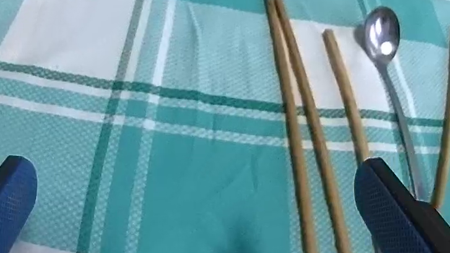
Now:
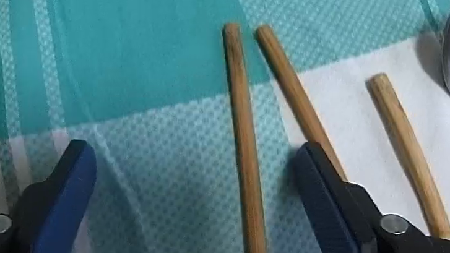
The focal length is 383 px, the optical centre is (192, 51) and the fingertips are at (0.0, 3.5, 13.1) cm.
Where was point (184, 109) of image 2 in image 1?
[234, 11]
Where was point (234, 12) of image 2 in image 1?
out of view
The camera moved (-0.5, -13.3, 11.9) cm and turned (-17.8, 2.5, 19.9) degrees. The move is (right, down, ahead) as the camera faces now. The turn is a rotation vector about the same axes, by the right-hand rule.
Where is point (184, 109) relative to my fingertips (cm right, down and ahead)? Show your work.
Same point in image 1: (234, 11)
Lens distortion: small
With the camera's turn undone = (234, 11) rotated by (17.8, -2.5, -19.9) degrees = (181, -125)
Shift in y = -125 - 109 = -234 px
Pixels from centre = -125 - 51 = -176 px
Depth = (focal length * move down - pixels from centre * move ahead) / shift = (383 * (-13.3) - (-176) * 11.9) / (-234) = (-5093.9 - (-2094.4)) / (-234) = -2999.5 / (-234) = 12.8 cm
Right of the camera = (x - centre x) * depth / focal length = (184 - 192) * 12.8 / 383 = -0.3 cm
Down from the camera = (y - centre y) * depth / focal length = (109 - 51) * 12.8 / 383 = 1.9 cm
From the fingertips = (right, down, depth) - fingertips = (-0.3, 1.9, 12.8) - (0.0, 3.5, 13.1) = (-0.3, -1.6, -0.3) cm
Is that point where the fingertips would close? maybe
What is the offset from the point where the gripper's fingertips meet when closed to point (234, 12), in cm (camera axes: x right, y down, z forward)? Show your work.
Same point in image 1: out of view, so can't triangulate
Depth by eye: about 14.1 cm
Right of the camera = (x - centre x) * depth / focal length = (234 - 192) * 14.1 / 383 = 1.5 cm
Down from the camera = (y - centre y) * depth / focal length = (12 - 51) * 14.1 / 383 = -1.4 cm
From the fingertips = (right, down, depth) - fingertips = (1.5, -1.4, 14.1) - (0.0, 3.5, 13.1) = (1.5, -4.9, 1.0) cm
Is that point where the fingertips would close? no
